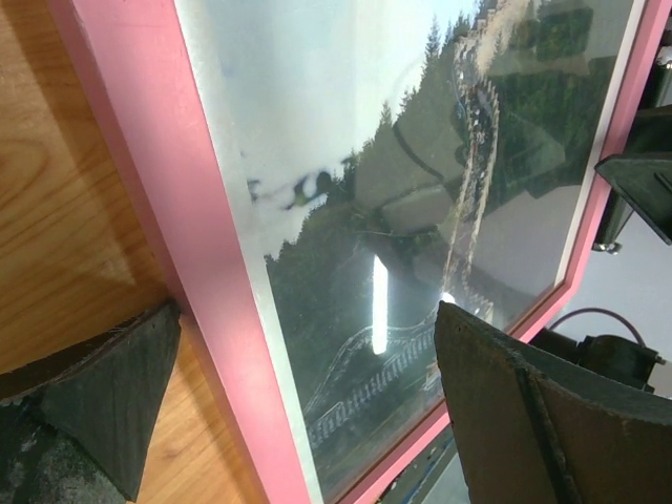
<question>Distance of point <161, 464> from the lens in mm?</question>
<answer>170 mm</answer>
<question>Can you estimate how far point <395, 302> is from point <666, 412> in mm?</question>
<answer>161 mm</answer>
<question>What's the distance to point <354, 383> from the camera position in mm?</question>
<answer>230 mm</answer>
<question>From the camera's viewpoint, is point <185, 90> closer in than point <666, 412>?</question>
<answer>no</answer>
